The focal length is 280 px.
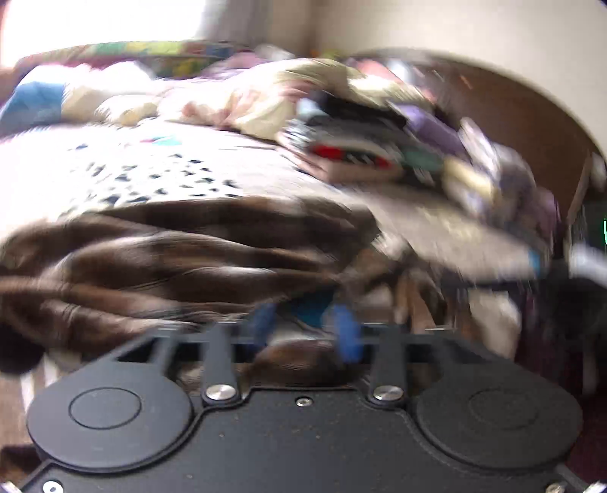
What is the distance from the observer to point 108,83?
818mm

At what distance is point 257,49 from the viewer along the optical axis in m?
1.426

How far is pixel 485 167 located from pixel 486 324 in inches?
19.14

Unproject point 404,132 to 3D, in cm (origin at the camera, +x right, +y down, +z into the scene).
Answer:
(22.8, -25.8, 58.1)

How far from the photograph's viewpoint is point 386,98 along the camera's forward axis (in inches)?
34.34

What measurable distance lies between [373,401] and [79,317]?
0.602 feet

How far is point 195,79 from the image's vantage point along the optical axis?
1214mm

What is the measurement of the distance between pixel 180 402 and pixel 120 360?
0.031 meters

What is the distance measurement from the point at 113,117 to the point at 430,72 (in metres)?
1.400

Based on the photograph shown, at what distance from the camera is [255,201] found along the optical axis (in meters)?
0.291

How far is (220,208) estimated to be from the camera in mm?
278

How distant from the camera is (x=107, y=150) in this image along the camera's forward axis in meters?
0.512

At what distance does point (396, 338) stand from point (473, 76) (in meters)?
1.393

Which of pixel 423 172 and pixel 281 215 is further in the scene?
pixel 423 172

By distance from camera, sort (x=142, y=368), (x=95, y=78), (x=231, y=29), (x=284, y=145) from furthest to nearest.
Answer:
(x=231, y=29) > (x=95, y=78) > (x=284, y=145) > (x=142, y=368)

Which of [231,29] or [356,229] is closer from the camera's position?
[356,229]

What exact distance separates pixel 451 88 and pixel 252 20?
1257mm

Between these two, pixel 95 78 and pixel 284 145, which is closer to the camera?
pixel 284 145

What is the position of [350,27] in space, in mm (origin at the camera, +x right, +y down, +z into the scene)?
(300, -1418, 1426)

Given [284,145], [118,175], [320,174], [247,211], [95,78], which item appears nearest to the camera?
[247,211]

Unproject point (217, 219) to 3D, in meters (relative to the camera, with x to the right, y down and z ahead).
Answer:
(-0.087, -0.026, 0.275)

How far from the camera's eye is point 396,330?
0.097m

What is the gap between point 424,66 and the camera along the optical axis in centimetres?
113.0
